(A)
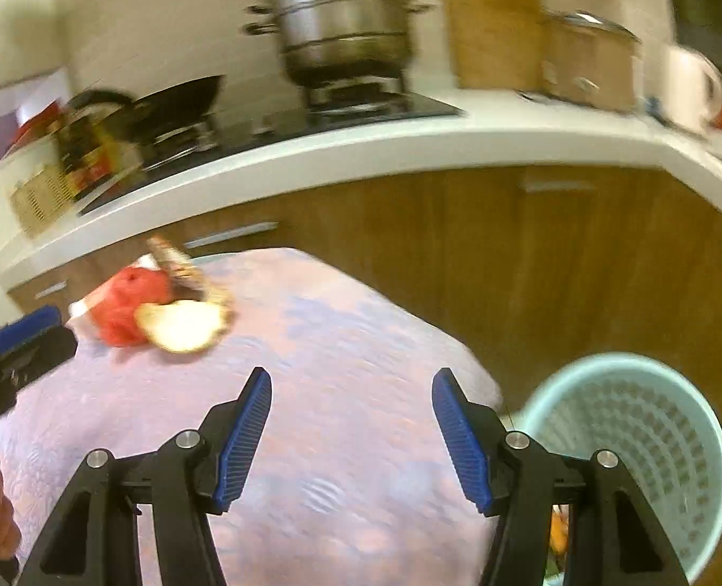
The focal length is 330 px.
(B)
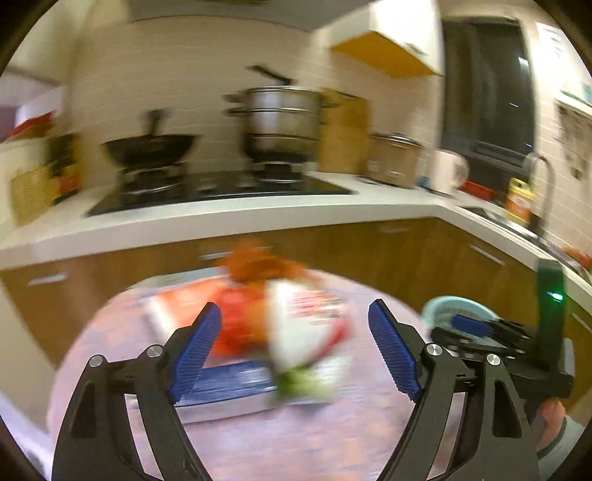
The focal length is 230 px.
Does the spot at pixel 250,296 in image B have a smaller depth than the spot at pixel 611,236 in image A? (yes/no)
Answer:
Yes.
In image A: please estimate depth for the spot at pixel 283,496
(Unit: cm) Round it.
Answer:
18 cm.
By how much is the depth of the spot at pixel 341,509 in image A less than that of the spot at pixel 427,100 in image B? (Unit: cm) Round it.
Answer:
83 cm.
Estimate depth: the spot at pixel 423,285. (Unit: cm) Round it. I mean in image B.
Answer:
86 cm.
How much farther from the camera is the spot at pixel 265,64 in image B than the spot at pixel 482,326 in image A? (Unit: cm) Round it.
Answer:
16 cm.
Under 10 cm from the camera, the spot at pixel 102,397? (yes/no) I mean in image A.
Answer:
No.
